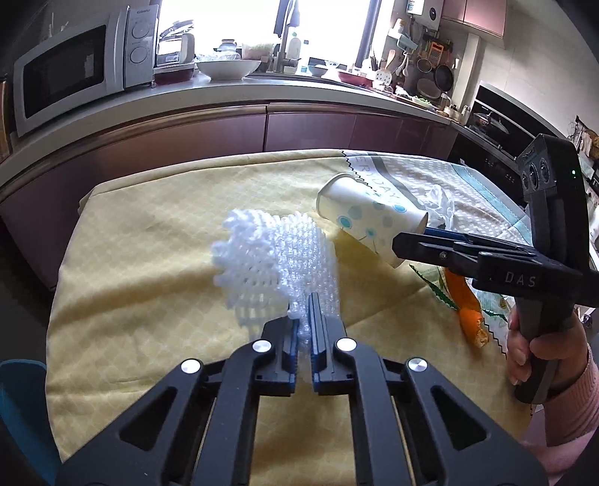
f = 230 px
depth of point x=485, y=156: 108 centimetres.
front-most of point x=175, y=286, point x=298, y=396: Point x=298, y=396.
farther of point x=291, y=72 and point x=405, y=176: Point x=291, y=72.
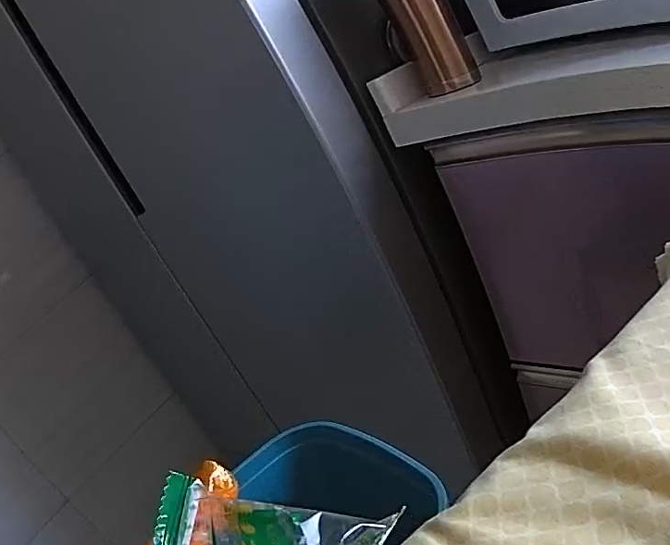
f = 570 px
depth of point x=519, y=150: 56 centimetres.
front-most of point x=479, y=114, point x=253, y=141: Point x=479, y=114.
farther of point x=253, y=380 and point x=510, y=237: Point x=253, y=380.
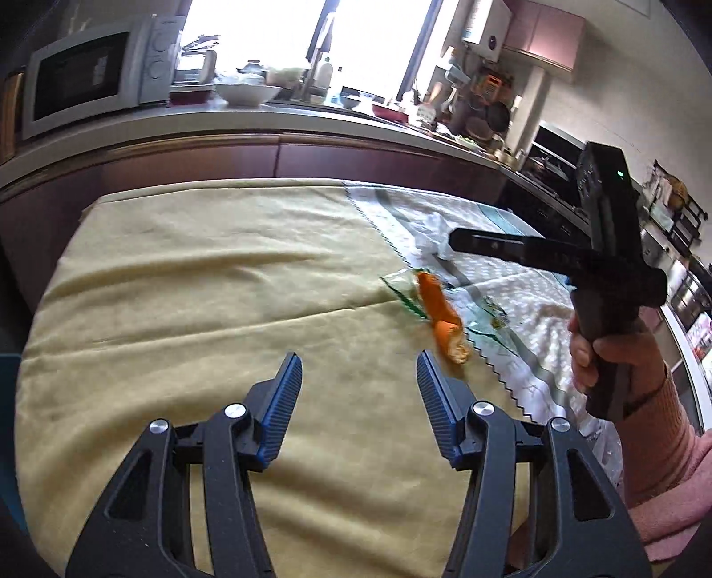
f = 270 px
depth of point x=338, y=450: 13 centimetres.
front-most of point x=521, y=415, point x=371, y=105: Point x=521, y=415.
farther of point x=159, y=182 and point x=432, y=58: Point x=432, y=58.
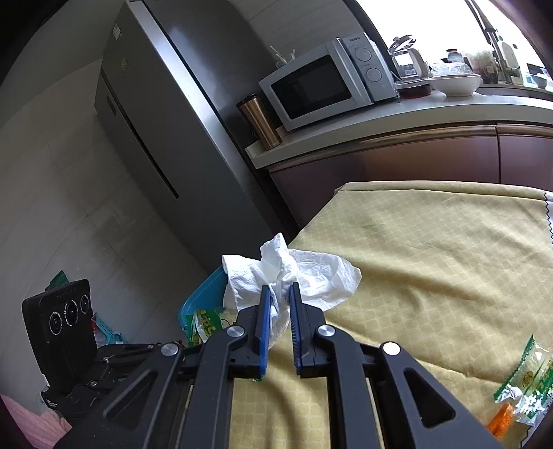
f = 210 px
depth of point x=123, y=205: 112 centimetres.
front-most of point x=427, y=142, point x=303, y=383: Point x=303, y=383.
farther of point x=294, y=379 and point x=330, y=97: Point x=330, y=97.
